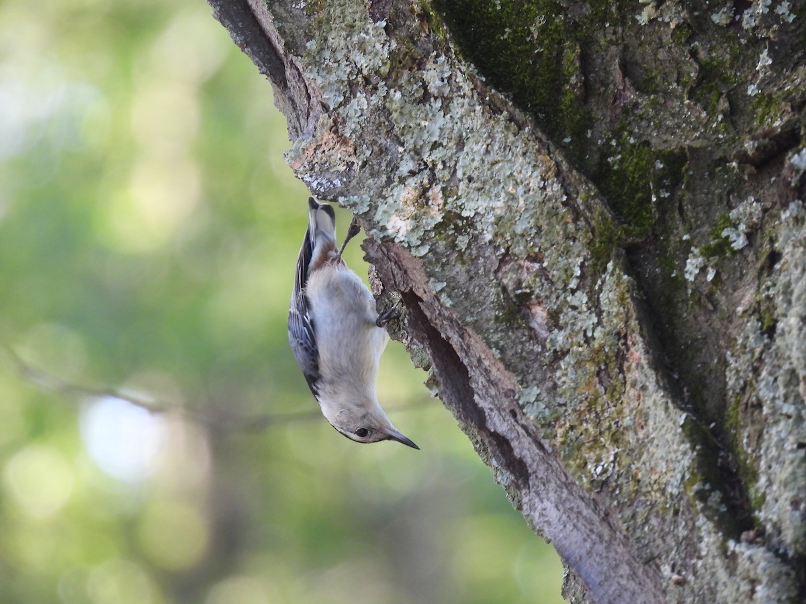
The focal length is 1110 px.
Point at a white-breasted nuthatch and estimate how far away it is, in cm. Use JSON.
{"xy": [337, 333], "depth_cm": 52.3}
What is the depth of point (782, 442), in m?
0.283
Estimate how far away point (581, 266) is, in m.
0.308
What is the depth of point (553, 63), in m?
0.321
